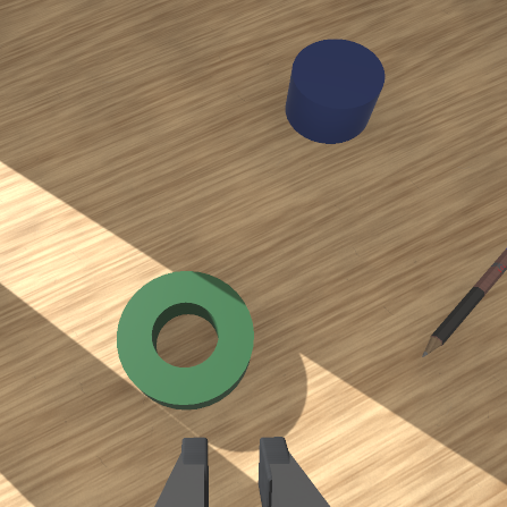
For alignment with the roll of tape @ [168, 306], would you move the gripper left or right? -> Left.
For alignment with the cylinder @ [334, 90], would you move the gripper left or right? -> Right.
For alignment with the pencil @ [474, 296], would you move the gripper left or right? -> Right.
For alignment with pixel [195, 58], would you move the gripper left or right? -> Left.
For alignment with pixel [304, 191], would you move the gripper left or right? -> Right.
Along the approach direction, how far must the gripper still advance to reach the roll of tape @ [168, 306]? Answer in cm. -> 8.6 cm.
